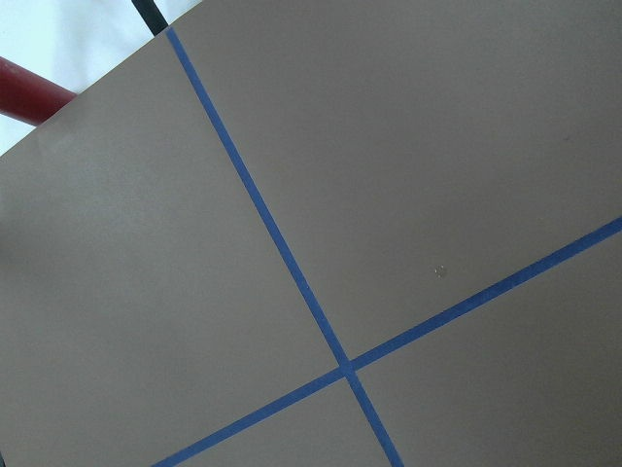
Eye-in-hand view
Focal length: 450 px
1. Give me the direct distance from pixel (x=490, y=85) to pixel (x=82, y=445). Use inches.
21.2 inches
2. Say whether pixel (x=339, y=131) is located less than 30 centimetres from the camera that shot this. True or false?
false
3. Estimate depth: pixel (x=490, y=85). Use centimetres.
39.5 centimetres
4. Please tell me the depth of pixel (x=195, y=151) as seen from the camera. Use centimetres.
46.6 centimetres
